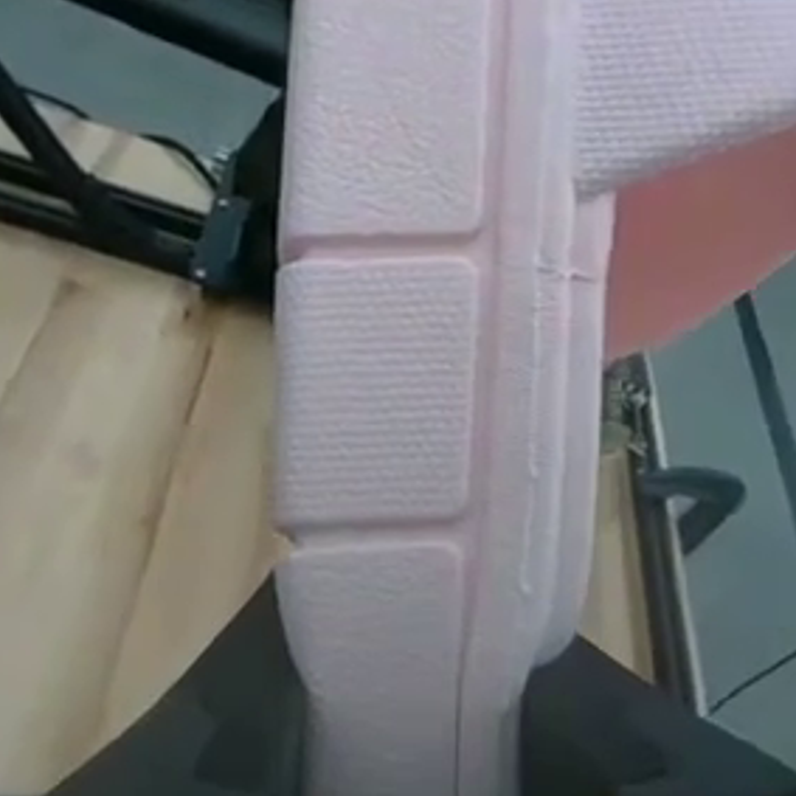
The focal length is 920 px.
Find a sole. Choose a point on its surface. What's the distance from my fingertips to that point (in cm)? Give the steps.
Where the fingertips would meet: at (386, 599), depth ≈ 10.9 cm
Sole: at (440, 285), depth ≈ 8.0 cm
Forward = object depth − fingertip depth = 8.0 − 10.9 = -2.9 cm
Right of the fingertips ≈ 0.2 cm
Down from the fingertips ≈ -3.2 cm
Distance = √(forward² + right² + down²) = √((-2.9)² + 0.2² + (-3.2)²) = 4.3 cm
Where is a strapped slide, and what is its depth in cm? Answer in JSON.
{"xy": [603, 108], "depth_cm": 8.4}
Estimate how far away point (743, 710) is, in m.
1.698
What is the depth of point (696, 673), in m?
0.678
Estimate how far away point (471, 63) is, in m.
0.082
